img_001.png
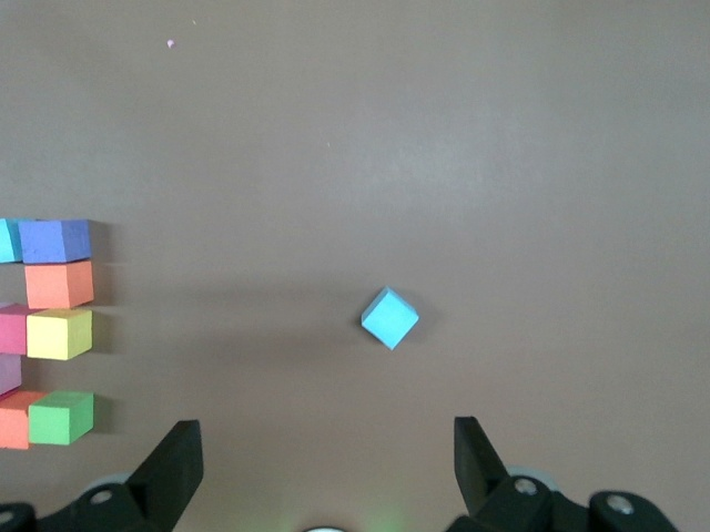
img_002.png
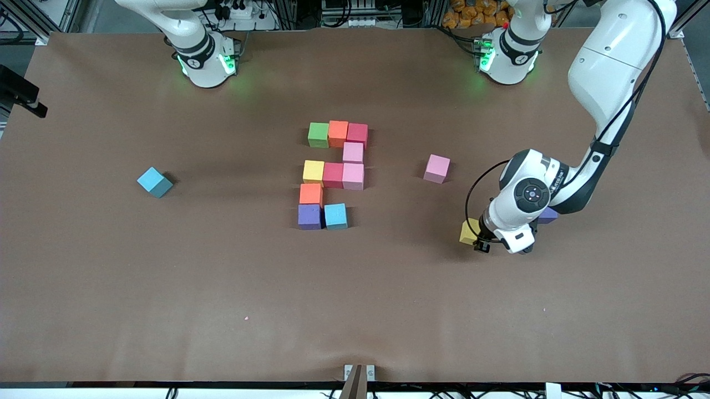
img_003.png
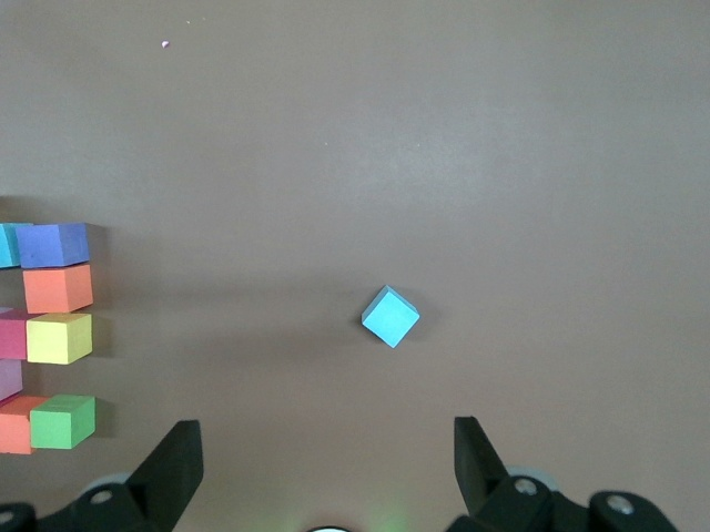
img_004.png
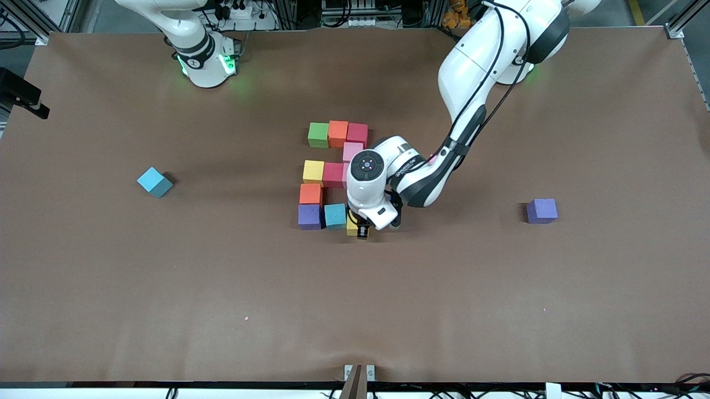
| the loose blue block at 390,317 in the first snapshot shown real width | 67 millimeters |
